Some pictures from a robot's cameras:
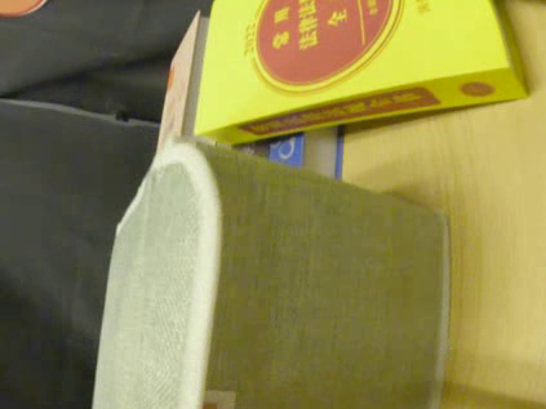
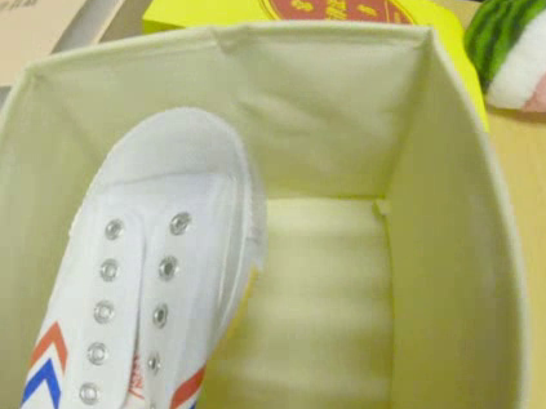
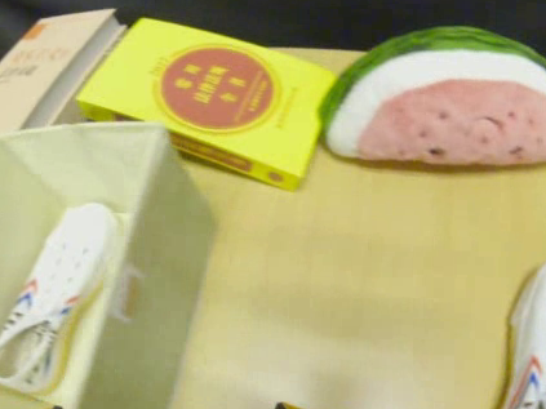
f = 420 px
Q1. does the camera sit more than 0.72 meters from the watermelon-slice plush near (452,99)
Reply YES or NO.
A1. NO.

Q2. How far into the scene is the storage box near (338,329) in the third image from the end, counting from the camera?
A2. Roughly 0.174 meters.

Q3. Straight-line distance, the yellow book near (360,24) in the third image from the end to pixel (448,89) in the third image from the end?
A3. Roughly 0.079 meters.

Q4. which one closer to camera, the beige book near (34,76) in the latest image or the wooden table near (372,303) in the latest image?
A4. The wooden table.

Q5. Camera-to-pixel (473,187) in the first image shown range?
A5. Roughly 0.238 meters.

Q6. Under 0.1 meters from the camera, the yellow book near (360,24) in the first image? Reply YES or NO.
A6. NO.

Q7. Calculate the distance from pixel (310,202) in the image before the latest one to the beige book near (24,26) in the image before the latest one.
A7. Roughly 0.276 meters.

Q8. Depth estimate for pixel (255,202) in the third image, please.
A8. Roughly 0.444 meters.

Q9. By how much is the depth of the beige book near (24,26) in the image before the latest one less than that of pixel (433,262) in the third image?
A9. 0.116 meters.

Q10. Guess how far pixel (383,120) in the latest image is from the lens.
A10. Roughly 0.393 meters.

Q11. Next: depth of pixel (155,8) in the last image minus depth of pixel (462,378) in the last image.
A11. Roughly 0.272 meters.

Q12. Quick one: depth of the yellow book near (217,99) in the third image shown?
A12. Roughly 0.444 meters.

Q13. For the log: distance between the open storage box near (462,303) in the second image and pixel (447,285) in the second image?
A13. Roughly 0.018 meters.

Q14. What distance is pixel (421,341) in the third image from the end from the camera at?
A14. Roughly 0.203 meters.

